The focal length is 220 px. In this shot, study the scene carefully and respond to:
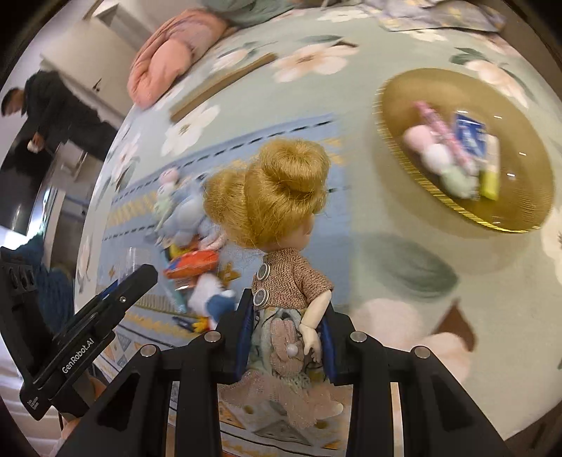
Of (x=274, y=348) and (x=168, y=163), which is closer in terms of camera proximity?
(x=274, y=348)

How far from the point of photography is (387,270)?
20.7cm

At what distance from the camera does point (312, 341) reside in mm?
82

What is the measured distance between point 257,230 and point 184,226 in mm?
243

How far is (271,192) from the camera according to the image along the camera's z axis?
8.6cm

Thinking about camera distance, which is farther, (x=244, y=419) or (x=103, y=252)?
(x=103, y=252)

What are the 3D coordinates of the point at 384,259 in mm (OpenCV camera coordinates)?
(106, 18, 211)

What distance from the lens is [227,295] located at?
0.854 feet

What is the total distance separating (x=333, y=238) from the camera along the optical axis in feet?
0.780

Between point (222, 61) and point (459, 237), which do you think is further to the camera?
point (222, 61)

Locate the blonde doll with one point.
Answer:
(281, 245)

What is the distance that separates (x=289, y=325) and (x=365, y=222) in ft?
0.577

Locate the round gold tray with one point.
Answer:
(396,154)

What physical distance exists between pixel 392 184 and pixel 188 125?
479 mm

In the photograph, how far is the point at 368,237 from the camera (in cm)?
22.4

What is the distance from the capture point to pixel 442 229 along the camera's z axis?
191mm

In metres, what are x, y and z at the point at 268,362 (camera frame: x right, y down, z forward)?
(-0.007, 0.052, 0.084)

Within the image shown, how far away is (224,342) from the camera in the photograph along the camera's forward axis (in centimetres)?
7.3

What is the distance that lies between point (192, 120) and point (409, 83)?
0.479 metres
